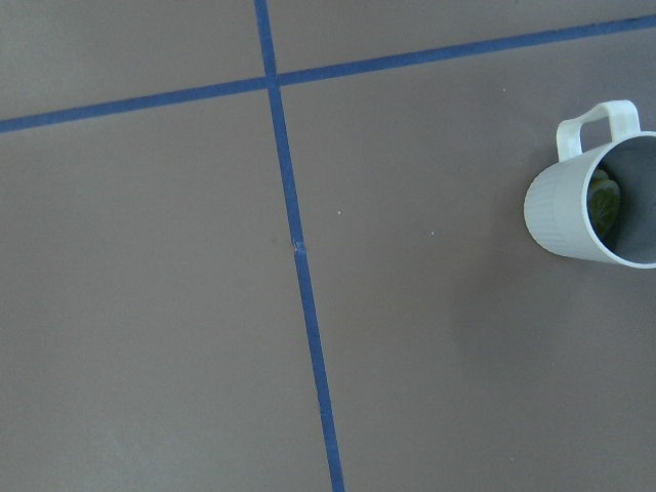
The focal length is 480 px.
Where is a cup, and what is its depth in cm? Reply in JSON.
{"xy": [557, 217], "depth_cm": 33.0}
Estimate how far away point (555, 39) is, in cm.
38.6
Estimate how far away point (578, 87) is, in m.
0.387
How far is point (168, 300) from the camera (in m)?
0.389
